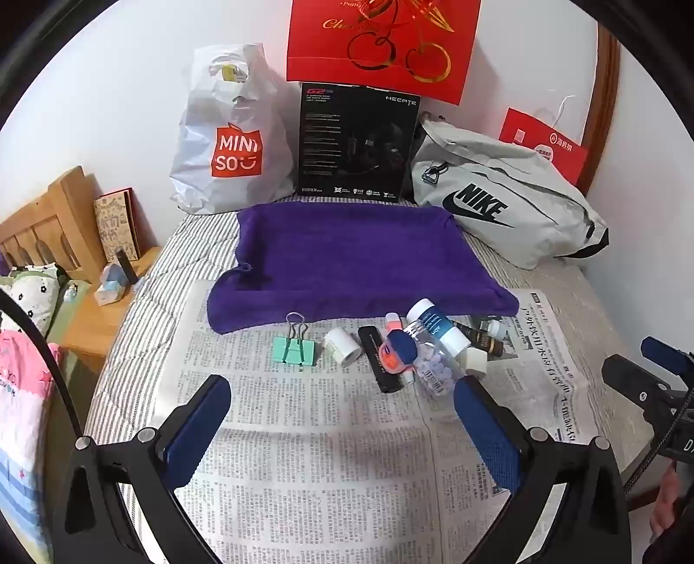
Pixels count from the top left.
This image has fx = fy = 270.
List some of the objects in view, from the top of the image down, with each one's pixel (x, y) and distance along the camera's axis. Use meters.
- black box: [355, 141]; 0.428 m
- white Nike bag: [233, 152]; 0.352 m
- white Nike bag: [509, 196]; 0.380 m
- purple towel: [318, 261]; 0.371 m
- white plastic bottle: [432, 319]; 0.281 m
- black marker: [370, 337]; 0.286 m
- green binder clip: [293, 349]; 0.265 m
- clear plastic bottle: [436, 368]; 0.244 m
- newspaper: [316, 464]; 0.194 m

